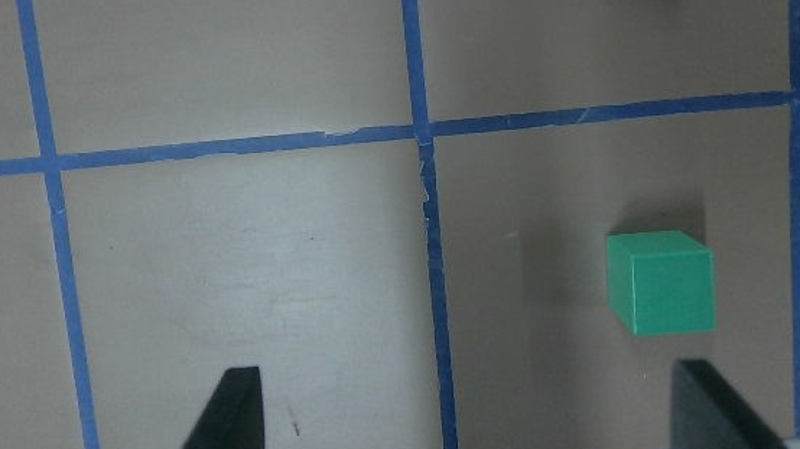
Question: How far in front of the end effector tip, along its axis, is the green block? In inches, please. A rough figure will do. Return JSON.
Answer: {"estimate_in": 9}

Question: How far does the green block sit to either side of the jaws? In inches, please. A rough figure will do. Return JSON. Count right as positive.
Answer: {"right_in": 5}

